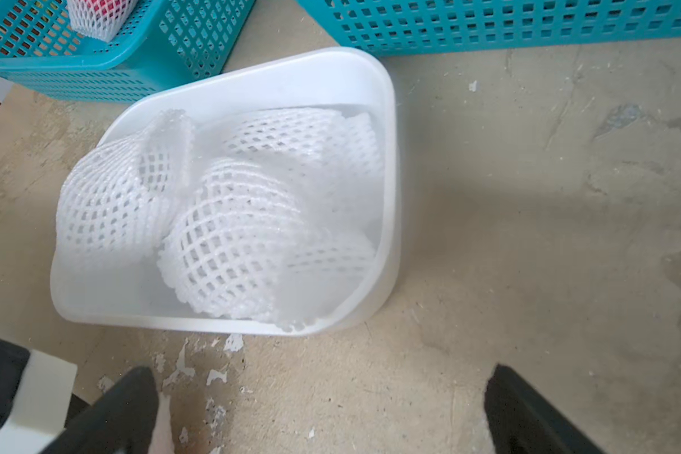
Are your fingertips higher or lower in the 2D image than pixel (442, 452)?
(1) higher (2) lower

(1) higher

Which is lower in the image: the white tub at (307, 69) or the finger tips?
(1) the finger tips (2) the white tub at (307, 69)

(1) the finger tips

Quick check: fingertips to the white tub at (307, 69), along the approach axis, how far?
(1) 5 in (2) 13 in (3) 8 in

(3) 8 in

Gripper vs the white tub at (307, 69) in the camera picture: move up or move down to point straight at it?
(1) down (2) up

(2) up

